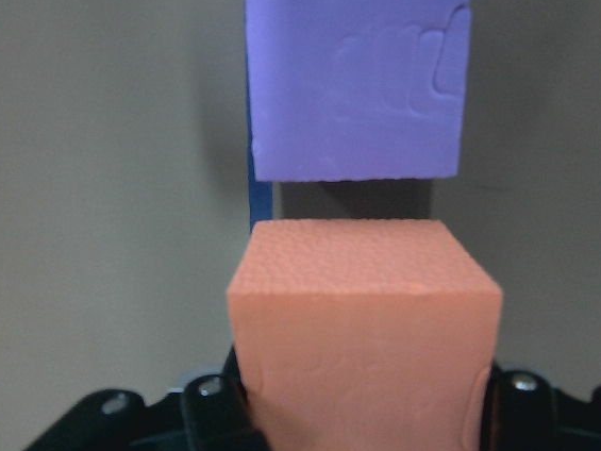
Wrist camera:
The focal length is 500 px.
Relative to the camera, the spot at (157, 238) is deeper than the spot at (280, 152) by 3.1 inches.
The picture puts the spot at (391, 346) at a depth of 4.2 inches.
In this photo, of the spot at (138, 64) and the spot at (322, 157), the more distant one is the spot at (138, 64).
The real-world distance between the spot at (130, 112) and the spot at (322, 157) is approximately 4.0 inches.
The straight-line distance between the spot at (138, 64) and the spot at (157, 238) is 2.9 inches.
